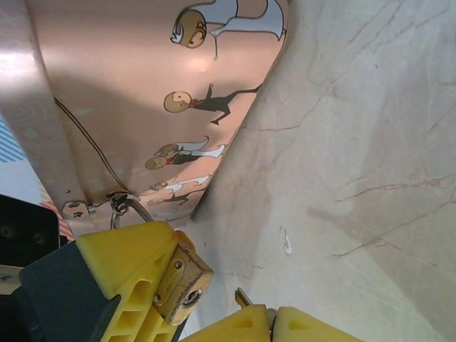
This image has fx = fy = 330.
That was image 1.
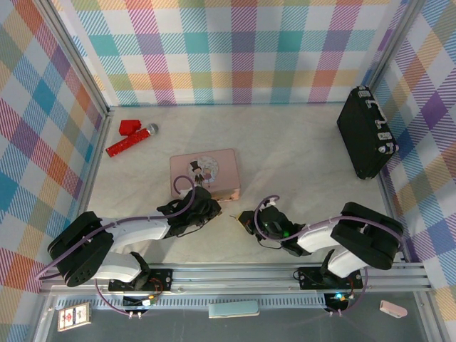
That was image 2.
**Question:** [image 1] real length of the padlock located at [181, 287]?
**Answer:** I'd say 34 mm.

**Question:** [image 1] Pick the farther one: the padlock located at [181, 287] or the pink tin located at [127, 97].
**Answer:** It's the padlock.

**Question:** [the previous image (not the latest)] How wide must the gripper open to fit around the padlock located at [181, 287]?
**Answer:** roughly 20 mm

